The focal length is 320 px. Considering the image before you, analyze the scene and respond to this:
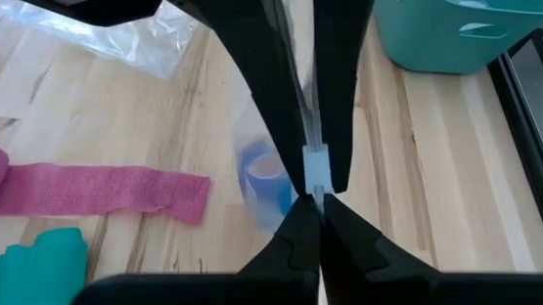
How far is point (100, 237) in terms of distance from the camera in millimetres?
296

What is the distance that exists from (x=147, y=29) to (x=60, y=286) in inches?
11.53

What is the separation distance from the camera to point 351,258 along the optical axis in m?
0.06

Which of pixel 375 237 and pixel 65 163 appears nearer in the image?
pixel 375 237

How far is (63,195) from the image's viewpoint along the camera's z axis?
0.31 metres

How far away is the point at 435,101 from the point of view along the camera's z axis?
1.375ft

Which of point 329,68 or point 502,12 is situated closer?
point 329,68

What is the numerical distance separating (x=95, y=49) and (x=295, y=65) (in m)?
0.36

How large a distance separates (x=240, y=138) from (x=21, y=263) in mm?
219

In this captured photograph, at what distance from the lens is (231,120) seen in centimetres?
37.3

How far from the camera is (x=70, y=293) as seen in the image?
0.818ft

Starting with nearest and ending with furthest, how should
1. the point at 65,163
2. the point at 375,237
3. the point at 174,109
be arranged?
1. the point at 375,237
2. the point at 65,163
3. the point at 174,109

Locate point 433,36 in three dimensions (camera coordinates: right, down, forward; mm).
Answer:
(197, -140, 377)

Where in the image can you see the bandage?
(265, 176)

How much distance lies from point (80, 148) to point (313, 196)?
0.32m

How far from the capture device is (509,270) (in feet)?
1.04

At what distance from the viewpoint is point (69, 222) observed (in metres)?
0.30

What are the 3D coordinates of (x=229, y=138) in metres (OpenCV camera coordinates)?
(-0.047, -0.016, 0.362)
